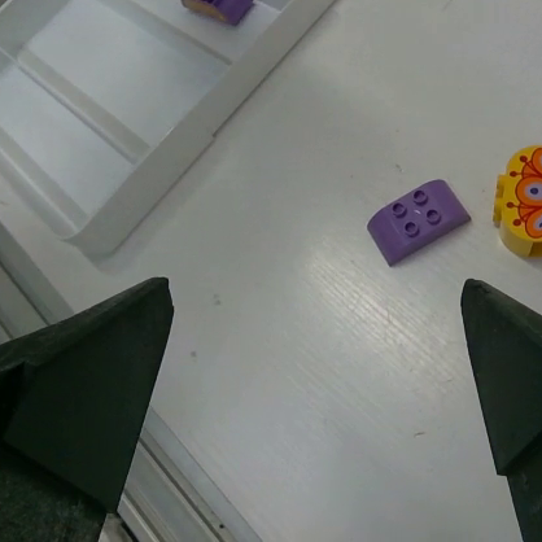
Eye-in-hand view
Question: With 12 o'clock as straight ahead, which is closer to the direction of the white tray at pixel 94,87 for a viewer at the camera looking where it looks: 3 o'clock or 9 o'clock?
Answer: 9 o'clock

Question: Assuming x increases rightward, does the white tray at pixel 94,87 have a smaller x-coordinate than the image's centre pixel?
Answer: yes

